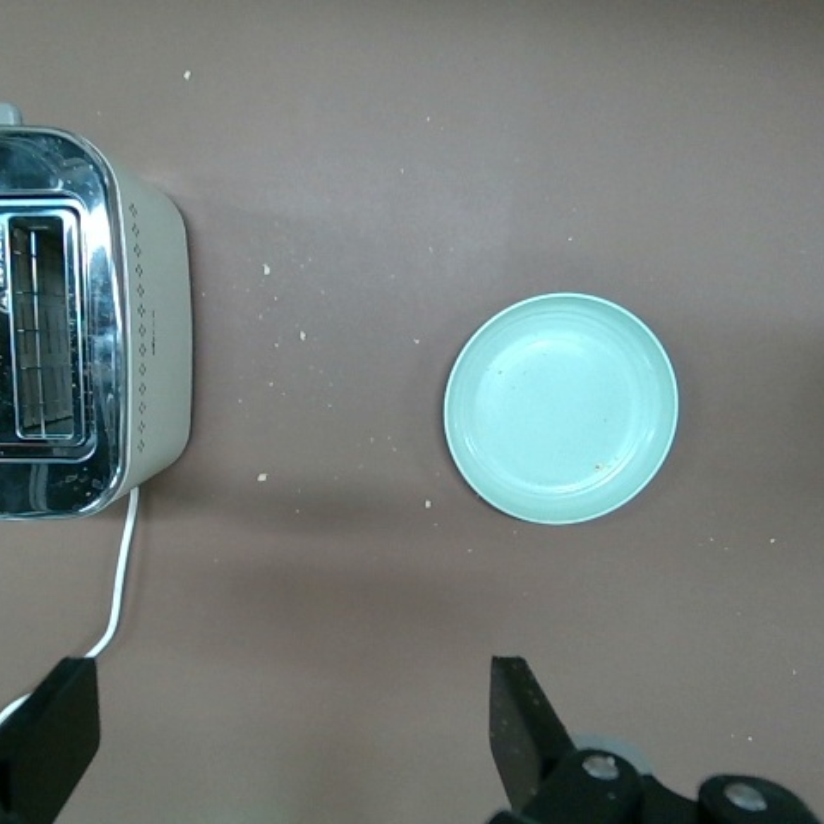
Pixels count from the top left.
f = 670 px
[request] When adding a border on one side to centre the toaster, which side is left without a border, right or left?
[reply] Right
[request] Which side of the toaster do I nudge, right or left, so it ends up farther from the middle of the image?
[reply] Right
